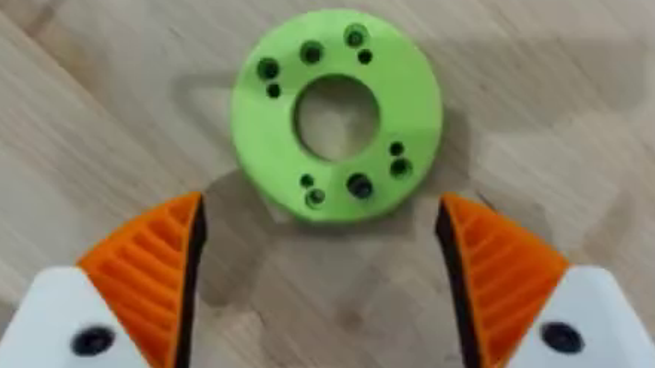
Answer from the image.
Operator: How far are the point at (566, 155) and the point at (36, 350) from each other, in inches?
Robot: 8.6 in
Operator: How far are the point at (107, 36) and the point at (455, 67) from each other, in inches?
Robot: 6.1 in
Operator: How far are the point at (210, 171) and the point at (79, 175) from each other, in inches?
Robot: 2.4 in
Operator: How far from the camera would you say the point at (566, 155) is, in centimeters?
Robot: 24.5 cm
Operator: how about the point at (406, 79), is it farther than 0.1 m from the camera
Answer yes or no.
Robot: yes
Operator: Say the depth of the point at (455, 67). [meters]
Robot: 0.242 m
